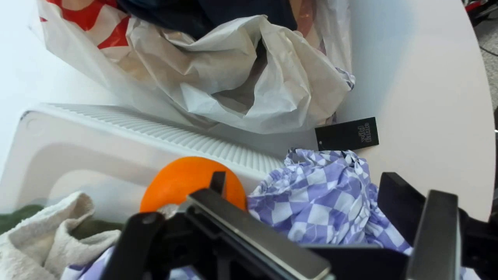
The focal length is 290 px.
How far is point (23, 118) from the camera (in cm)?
23.1
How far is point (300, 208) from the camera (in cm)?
21.5
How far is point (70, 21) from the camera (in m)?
0.284
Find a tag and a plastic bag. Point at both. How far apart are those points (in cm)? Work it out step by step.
Tag: pixel (351, 135), depth ≈ 39.6 cm
Plastic bag: pixel (204, 82), depth ≈ 33.9 cm
Offset in the image plane ≈ 20.5 cm
Depth offset = 39.6 − 33.9 = 5.7 cm
Straight-line distance = √(offset in the image plane² + depth offset²) = √(20.5² + 5.7²) = 21.3 cm
